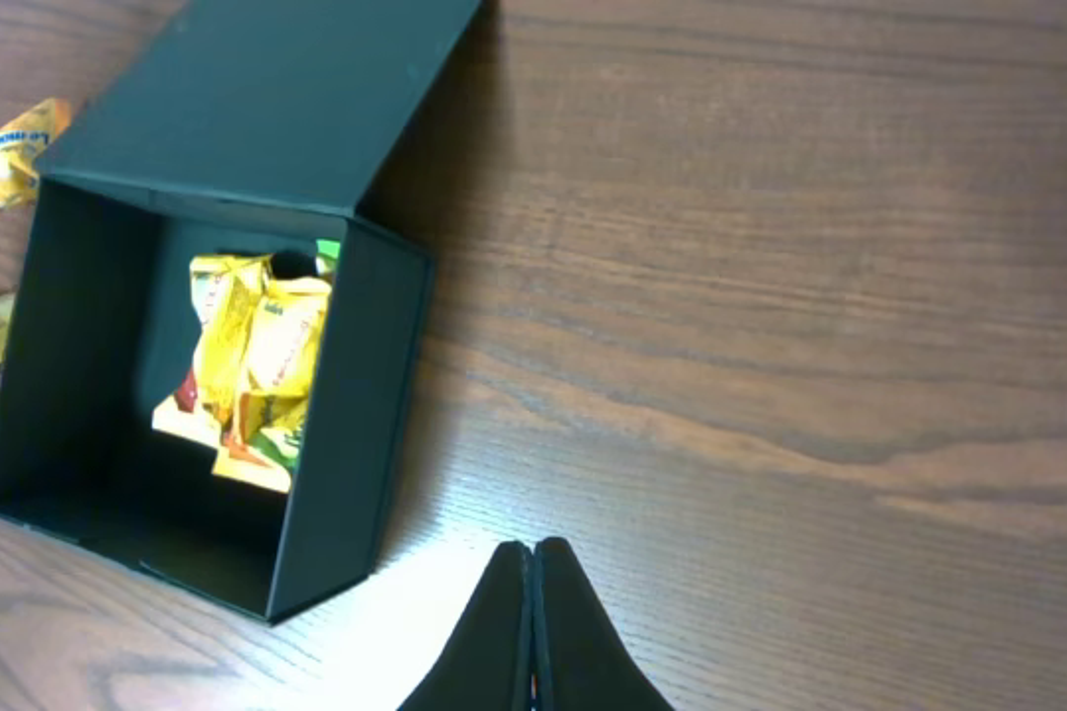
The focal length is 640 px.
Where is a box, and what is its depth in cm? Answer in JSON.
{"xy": [220, 158], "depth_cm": 31.0}
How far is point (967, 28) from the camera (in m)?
0.28
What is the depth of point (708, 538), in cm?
29.9
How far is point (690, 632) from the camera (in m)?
0.30
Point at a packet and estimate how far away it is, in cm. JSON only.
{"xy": [22, 139], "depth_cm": 41.0}
